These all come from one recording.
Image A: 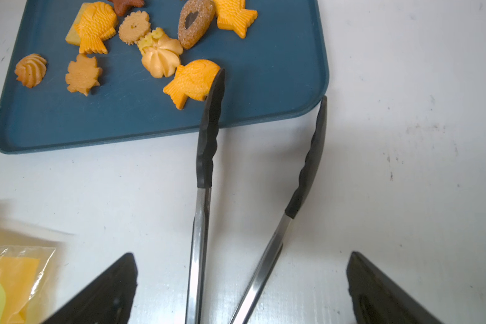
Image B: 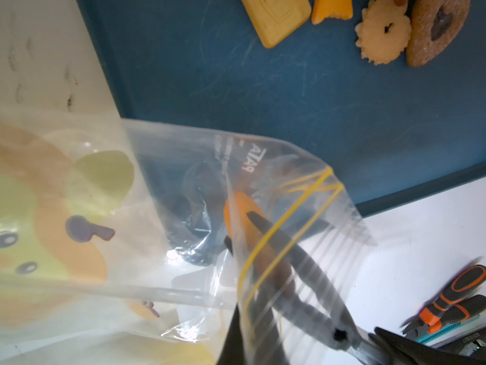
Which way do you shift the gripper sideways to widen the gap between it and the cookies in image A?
right

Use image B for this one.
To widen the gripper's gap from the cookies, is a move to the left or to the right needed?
left

